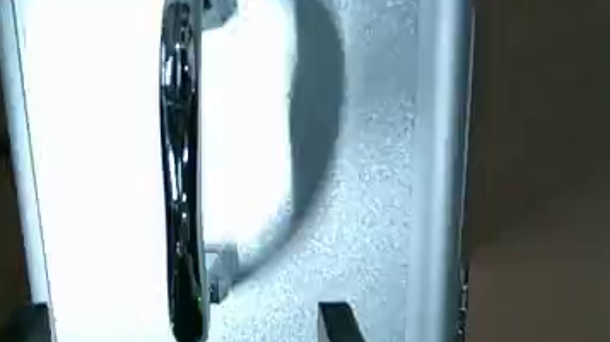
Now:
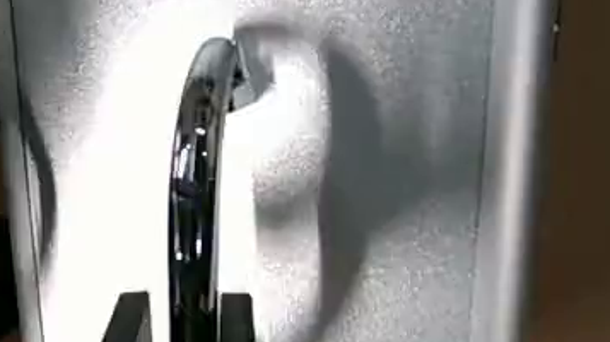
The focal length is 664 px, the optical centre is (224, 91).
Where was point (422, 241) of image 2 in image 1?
[368, 142]
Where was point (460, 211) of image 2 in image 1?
[399, 114]
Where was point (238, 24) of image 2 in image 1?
out of view
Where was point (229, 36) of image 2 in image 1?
out of view
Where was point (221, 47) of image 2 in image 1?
out of view
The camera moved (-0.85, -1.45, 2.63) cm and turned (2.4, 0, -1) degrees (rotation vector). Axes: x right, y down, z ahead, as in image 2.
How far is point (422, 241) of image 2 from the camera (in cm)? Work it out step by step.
Same point in image 1: (368, 142)
Lens distortion: small
With the camera's turn undone = (368, 142) rotated by (-2.4, 0, 1) degrees = (367, 173)
Shift in y = 173 - 241 = -68 px
Pixels from centre = 173 - 91 = 82 px
Depth = (focal length · move down - pixels from centre · move ahead) / shift = (664 · (-1.45) - 82 · 2.63) / (-68) = (-962.8 - 215.66) / (-68) = -1178.46 / (-68) = 17.3 cm
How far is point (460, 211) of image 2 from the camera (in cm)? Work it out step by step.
Same point in image 1: (399, 114)
Lens distortion: small
With the camera's turn undone = (399, 114) rotated by (-2.4, 0, 1) degrees = (399, 145)
Shift in y = 145 - 211 = -66 px
Pixels from centre = 145 - 91 = 54 px
Depth = (focal length · move down - pixels from centre · move ahead) / shift = (664 · (-1.45) - 54 · 2.63) / (-66) = (-962.8 - 142.02) / (-66) = -1104.82 / (-66) = 16.7 cm
